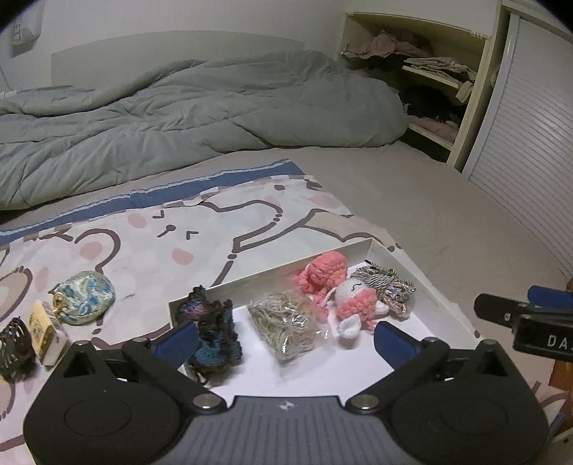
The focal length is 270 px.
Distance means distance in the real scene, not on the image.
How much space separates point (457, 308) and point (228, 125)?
2.320 feet

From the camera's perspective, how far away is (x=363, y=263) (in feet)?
1.43

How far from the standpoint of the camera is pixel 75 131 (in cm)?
51.1

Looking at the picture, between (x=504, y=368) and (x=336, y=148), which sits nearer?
(x=504, y=368)

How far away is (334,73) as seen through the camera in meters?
0.99

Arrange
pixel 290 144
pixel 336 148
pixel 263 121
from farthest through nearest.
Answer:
pixel 336 148
pixel 290 144
pixel 263 121

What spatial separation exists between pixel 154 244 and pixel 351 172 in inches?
22.36

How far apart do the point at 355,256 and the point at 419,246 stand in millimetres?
210

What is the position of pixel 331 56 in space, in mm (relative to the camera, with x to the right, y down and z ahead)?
(254, -1139, 1148)

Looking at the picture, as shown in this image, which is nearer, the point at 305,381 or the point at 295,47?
the point at 305,381

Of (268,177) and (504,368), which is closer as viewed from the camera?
(504,368)

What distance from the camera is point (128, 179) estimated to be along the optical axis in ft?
1.87

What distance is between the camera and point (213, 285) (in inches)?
14.61

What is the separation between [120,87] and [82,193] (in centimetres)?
47.4

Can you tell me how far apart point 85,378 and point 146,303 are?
0.30m

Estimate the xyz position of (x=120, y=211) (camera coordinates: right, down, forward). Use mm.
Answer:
(-316, -95, 434)

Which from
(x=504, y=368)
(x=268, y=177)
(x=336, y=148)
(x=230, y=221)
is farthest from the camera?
(x=336, y=148)

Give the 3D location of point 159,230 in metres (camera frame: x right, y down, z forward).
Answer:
(-0.223, -0.054, 0.434)

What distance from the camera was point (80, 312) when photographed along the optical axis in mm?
269

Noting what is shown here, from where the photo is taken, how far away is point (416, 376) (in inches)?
2.72

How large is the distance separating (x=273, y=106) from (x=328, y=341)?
749 millimetres

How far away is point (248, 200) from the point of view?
0.52m

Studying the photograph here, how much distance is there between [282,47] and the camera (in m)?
0.99
